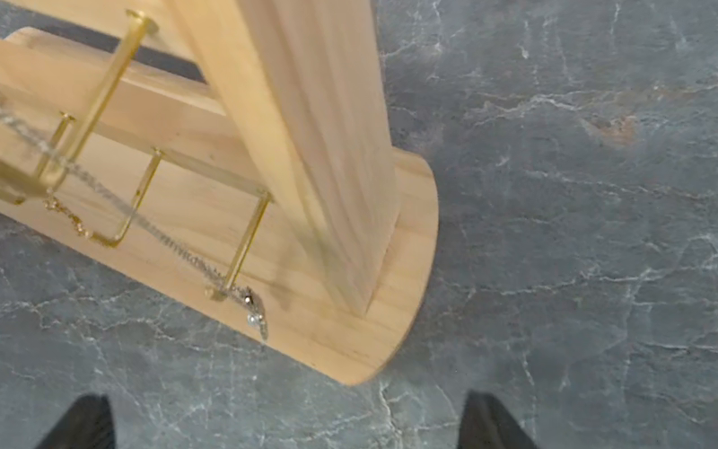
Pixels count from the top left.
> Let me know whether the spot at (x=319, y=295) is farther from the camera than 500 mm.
no
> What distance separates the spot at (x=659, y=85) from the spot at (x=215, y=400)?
roughly 221 mm
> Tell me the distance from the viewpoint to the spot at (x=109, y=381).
roughly 261 mm
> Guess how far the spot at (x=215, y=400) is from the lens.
roughly 255 mm
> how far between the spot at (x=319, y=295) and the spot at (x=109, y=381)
roughly 97 mm
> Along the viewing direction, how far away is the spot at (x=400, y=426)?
roughly 247 mm
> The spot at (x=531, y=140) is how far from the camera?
roughly 270 mm
